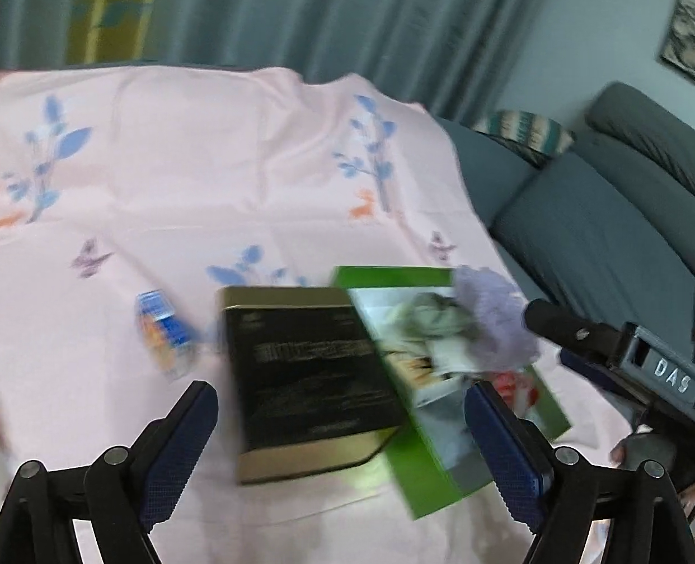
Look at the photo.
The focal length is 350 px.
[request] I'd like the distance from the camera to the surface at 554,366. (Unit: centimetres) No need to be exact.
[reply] 52 centimetres.
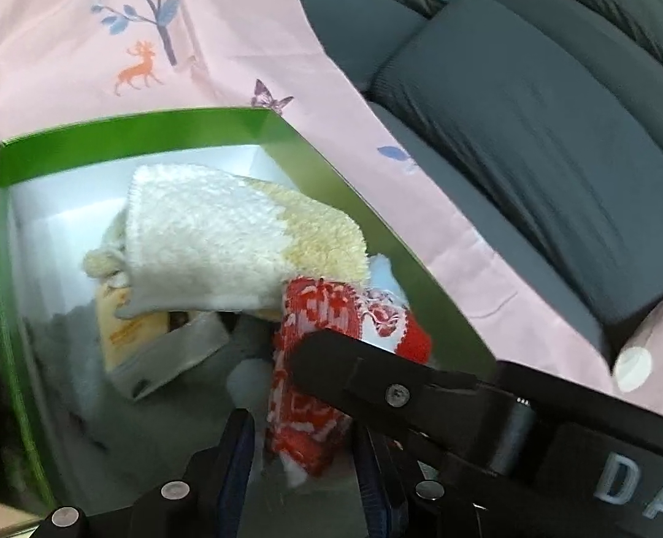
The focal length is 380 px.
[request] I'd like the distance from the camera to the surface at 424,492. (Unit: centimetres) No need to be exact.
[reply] 7 centimetres.
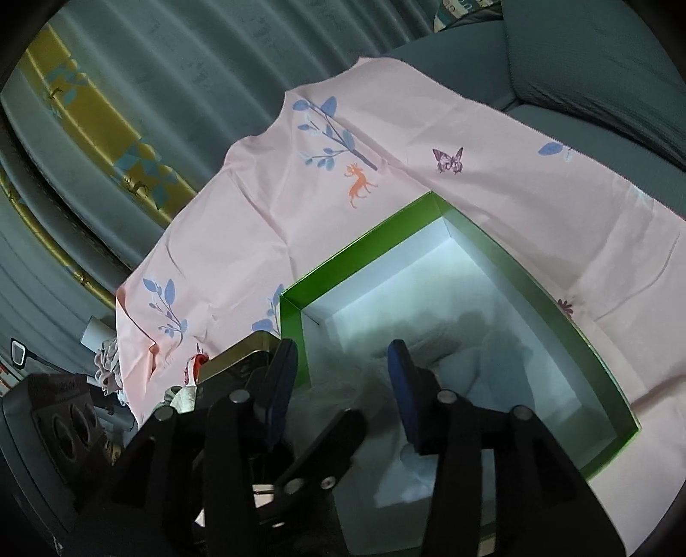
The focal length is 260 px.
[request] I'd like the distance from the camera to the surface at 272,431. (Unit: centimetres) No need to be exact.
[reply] 7 centimetres.
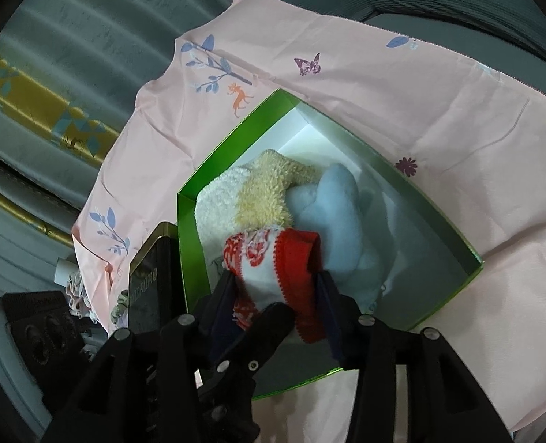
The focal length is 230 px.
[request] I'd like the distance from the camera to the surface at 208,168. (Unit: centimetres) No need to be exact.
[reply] 29 centimetres.
